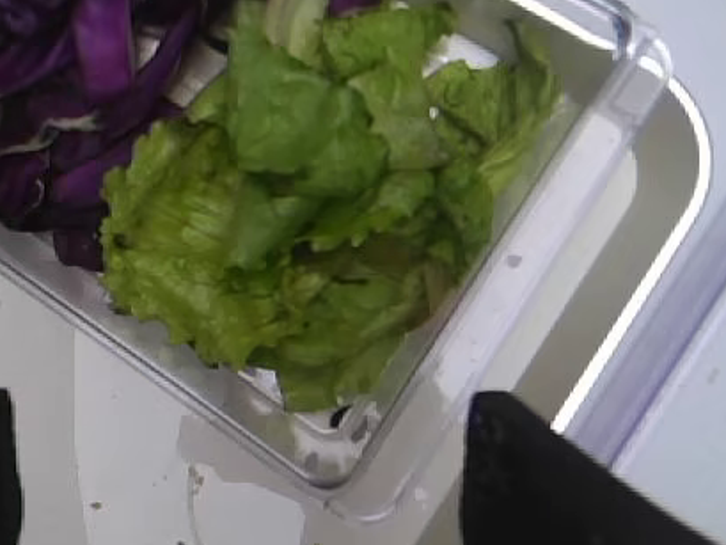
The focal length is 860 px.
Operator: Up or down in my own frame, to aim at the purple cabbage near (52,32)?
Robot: I'd say up.
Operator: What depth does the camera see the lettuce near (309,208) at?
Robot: It's 227 mm away.
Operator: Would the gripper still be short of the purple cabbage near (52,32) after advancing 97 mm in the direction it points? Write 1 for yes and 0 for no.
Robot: 1
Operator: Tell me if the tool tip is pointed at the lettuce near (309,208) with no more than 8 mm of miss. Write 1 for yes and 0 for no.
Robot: 0
